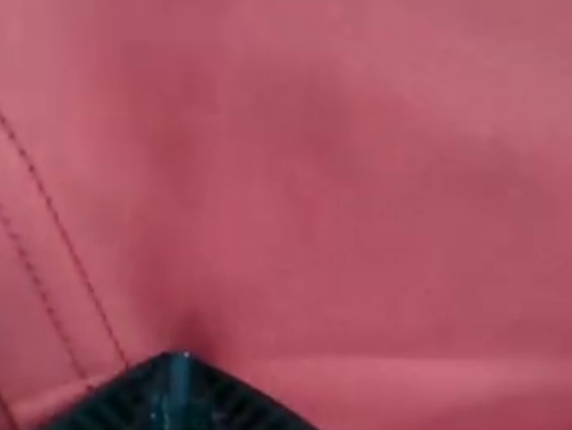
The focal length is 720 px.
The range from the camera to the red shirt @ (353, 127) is 12.0 centimetres.
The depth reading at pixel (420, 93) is 12.0 centimetres.
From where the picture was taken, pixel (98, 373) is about 11.7 centimetres away.
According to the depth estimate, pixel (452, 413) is 13.4 centimetres from the camera.
